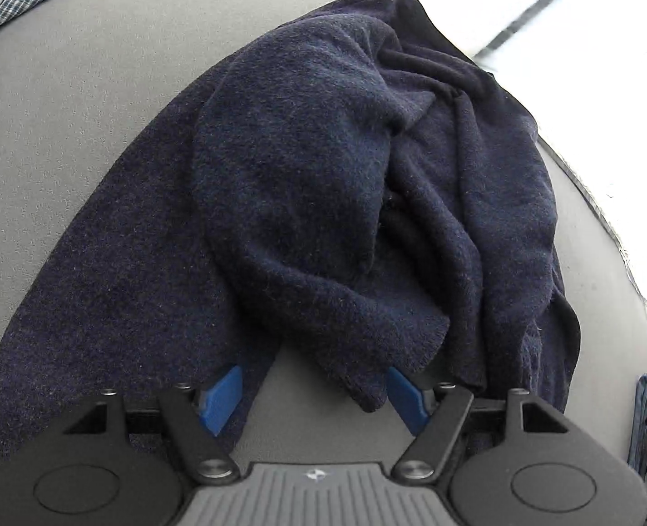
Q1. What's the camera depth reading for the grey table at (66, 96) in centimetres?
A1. 17.9

